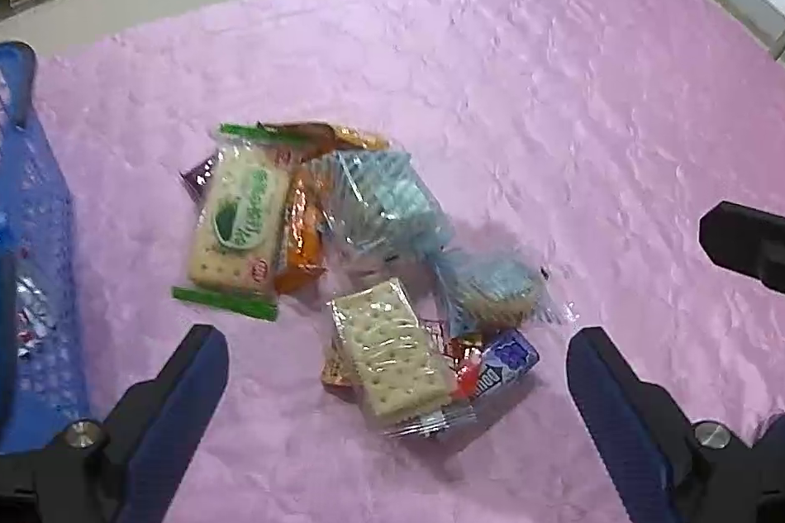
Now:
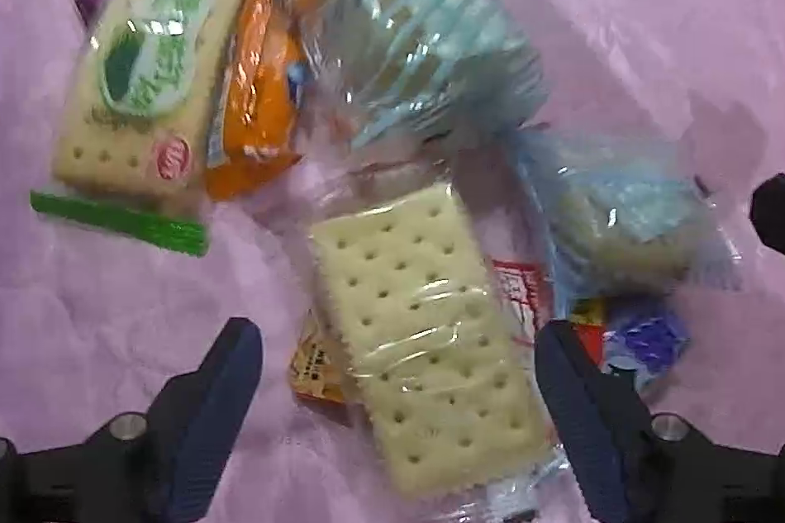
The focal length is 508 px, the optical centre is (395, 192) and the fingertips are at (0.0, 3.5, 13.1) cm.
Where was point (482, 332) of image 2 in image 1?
[413, 343]
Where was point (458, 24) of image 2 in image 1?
[400, 201]
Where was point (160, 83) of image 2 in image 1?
[249, 232]
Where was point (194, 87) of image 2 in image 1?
[268, 234]
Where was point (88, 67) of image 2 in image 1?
[205, 221]
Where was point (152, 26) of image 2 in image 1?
[241, 200]
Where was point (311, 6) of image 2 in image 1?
[327, 193]
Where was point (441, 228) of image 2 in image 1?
[393, 300]
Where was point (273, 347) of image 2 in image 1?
[313, 363]
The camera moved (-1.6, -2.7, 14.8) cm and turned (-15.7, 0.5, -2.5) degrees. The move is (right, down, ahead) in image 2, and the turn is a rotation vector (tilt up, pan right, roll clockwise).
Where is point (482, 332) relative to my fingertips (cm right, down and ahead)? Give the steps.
In image 1: (413, 343)
Lens distortion: small
With the camera's turn undone = (413, 343) rotated by (15.7, -0.5, 2.5) degrees = (405, 200)
Disparity in y = 200 − 332 = -132 px
Pixels from centre = 200 − 192 = 8 px
Depth = (focal length × move down − pixels from centre × move ahead) ÷ disparity = (508 × (-2.7) − 8 × 14.8) ÷ (-132) = (-1371.6 − 118.4) ÷ (-132) = -1490 ÷ (-132) = 11.3 cm
Right of the camera = (x − centre x) × depth ÷ focal length = (482 − 395) × 11.3 ÷ 508 = 1.9 cm
Down from the camera = (y − centre y) × depth ÷ focal length = (332 − 192) × 11.3 ÷ 508 = 3.1 cm
Offset = (right, down, depth) − fingertips = (1.9, 3.1, 11.3) − (0.0, 3.5, 13.1) = (1.9, -0.4, -1.8) cm
Is that point where the fingertips would close? maybe
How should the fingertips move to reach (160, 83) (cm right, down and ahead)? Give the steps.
In image 1: (249, 232)
Lens distortion: too large to triangulate
Estimated depth ≈ 14.7 cm
Right of the camera ≈ -7.5 cm
Down from the camera ≈ -3.5 cm
Offset = (right, down, depth) − fingertips = (-7.5, -3.5, 14.7) − (0.0, 3.5, 13.1) = (-7.5, -7.0, 1.6) cm
Is that point where the fingertips would close? no
